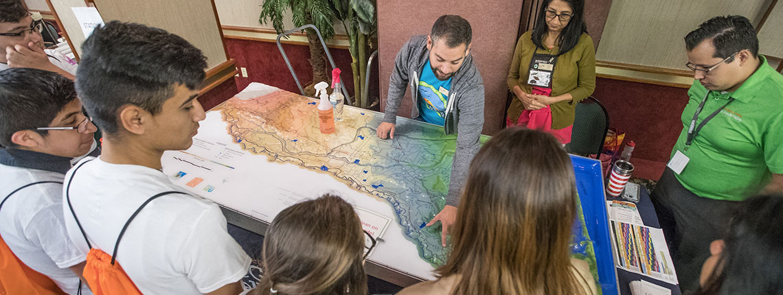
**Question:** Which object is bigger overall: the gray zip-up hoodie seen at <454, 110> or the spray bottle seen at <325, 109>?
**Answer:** the gray zip-up hoodie

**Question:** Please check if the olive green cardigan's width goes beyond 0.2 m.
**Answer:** yes

